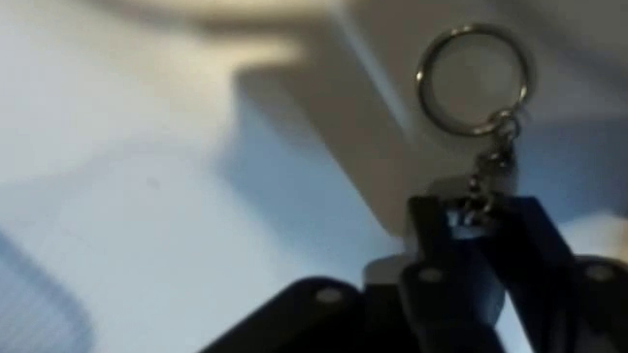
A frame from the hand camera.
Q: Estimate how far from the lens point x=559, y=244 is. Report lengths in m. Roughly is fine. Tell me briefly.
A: The picture puts point x=559, y=244 at a depth of 0.14 m.
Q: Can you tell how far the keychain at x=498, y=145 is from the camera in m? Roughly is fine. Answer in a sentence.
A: The distance between the lens and the keychain at x=498, y=145 is 0.16 m.
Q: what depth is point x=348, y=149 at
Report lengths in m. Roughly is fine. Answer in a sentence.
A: The distance between the camera and point x=348, y=149 comes out to 0.17 m.
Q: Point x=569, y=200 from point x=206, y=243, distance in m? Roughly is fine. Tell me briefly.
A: The distance of point x=569, y=200 from point x=206, y=243 is about 0.09 m.
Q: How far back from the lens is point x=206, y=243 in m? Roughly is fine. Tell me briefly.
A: The camera is separated from point x=206, y=243 by 0.18 m.
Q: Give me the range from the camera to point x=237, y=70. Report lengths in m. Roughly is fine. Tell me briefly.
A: Point x=237, y=70 appears at a camera distance of 0.16 m.
